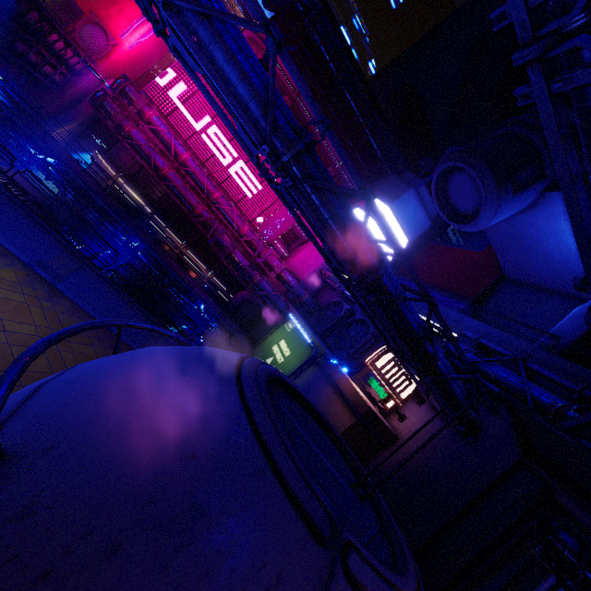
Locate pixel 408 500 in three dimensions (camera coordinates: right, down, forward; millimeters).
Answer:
(5602, 10174, 14633)

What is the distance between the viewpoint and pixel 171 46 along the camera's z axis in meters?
8.98

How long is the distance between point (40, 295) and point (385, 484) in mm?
17762

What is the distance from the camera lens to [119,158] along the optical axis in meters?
33.9

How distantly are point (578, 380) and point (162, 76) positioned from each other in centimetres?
4347

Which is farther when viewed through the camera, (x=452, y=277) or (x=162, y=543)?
(x=452, y=277)

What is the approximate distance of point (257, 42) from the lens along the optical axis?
34.2m

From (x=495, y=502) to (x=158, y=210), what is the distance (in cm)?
3934

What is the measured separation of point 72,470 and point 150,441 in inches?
23.6

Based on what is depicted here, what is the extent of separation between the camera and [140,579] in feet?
6.68

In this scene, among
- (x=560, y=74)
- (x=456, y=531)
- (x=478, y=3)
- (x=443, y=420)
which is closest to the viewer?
(x=560, y=74)

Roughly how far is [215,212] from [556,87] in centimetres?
3718

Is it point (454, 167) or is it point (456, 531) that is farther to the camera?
point (454, 167)

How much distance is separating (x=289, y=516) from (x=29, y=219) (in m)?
16.1

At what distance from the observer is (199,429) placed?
2984mm

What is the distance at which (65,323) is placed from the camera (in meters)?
9.80

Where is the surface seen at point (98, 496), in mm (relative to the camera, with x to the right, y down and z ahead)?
(-1562, 1592, 2342)

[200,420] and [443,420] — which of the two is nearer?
[200,420]

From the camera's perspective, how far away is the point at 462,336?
19.7 meters

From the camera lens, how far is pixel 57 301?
10289 millimetres

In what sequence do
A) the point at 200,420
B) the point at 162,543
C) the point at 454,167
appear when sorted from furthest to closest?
the point at 454,167 > the point at 200,420 > the point at 162,543

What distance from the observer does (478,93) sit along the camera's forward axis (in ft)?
147

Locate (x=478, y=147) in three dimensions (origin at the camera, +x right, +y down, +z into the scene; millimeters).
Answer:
(11902, -9624, 19188)
